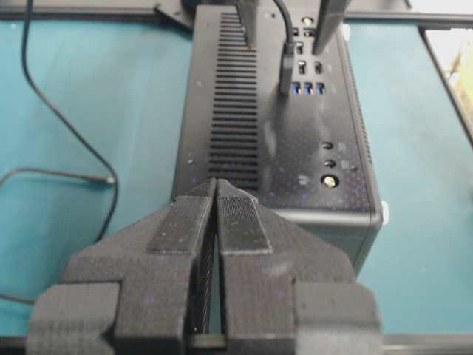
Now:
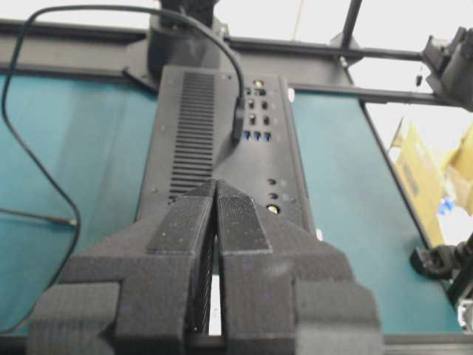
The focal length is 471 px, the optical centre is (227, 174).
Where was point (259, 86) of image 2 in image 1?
[308, 24]
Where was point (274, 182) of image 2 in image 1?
[330, 146]
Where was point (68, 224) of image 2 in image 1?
[105, 182]
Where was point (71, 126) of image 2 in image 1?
[102, 74]
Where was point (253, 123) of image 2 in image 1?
[303, 72]
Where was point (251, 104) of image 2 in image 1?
[300, 48]
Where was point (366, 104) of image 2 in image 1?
[427, 31]
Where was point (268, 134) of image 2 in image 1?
[321, 84]
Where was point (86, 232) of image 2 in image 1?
[125, 191]
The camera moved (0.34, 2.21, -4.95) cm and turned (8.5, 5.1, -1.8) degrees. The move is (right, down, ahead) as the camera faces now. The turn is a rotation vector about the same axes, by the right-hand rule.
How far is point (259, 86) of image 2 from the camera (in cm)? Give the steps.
Same point in image 1: (308, 24)
Lens distortion: small
With the camera's turn undone = (308, 24) rotated by (-8.5, -5.1, 1.8) degrees = (267, 101)
Disparity in y = 101 - 86 = 15 px
Pixels from centre = 101 - 174 = -73 px
Depth = (focal length * move down - pixels from centre * move ahead) / disparity = (471 * 2.21 - (-73) * (-4.95)) / 15 = (1040.91 - 361.35) / 15 = 679.56 / 15 = 45.3 cm
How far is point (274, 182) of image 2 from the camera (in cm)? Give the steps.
Same point in image 1: (330, 146)
Lens distortion: small
With the camera's turn undone = (330, 146) rotated by (-8.5, -5.1, 1.8) degrees = (287, 219)
Disparity in y = 219 - 182 = 37 px
Pixels from centre = 219 - 174 = 45 px
Depth = (focal length * move down - pixels from centre * move ahead) / disparity = (471 * 2.21 - 45 * (-4.95)) / 37 = (1040.91 - (-222.75)) / 37 = 1263.66 / 37 = 34.2 cm
